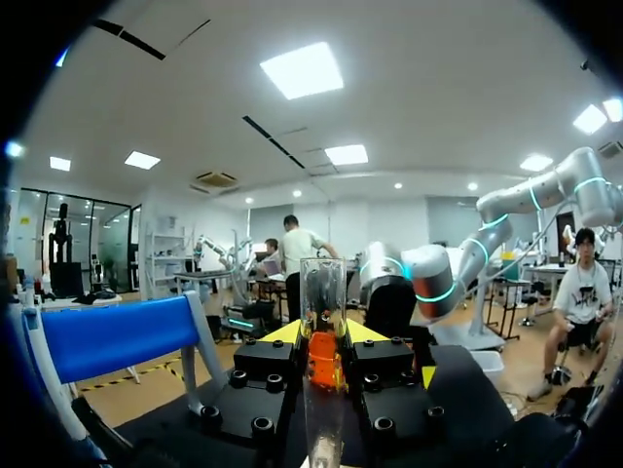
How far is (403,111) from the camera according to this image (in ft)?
6.184

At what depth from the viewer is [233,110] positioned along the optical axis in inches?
70.39

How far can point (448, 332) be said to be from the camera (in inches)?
77.07

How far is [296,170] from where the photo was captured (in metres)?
3.713

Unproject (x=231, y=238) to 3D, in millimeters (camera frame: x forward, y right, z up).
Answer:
(5746, -2696, 171)

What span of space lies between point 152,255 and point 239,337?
2674mm

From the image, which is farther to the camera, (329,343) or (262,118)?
(262,118)

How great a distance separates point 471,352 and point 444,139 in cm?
270.7

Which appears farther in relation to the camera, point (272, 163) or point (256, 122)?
point (272, 163)

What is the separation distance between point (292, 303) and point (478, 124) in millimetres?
3314

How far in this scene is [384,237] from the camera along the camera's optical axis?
16.700 ft

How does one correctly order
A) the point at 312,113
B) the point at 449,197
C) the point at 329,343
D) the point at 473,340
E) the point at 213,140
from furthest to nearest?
the point at 449,197
the point at 213,140
the point at 312,113
the point at 473,340
the point at 329,343

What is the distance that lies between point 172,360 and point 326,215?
15.871 feet

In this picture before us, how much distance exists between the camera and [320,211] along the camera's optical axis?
5605 millimetres

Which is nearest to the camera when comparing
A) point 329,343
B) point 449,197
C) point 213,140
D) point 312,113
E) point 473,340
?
point 329,343

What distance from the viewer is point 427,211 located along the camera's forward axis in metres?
4.878

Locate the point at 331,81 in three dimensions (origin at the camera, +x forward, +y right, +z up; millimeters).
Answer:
(1426, 85, 1452)

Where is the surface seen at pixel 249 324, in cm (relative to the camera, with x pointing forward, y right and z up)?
(237.3, -91.4, -101.2)

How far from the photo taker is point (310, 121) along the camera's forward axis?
2.185 metres

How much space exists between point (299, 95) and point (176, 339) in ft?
6.921

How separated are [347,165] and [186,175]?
3.150 m

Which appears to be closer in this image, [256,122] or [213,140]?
[256,122]

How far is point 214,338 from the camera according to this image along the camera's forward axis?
213.9 cm
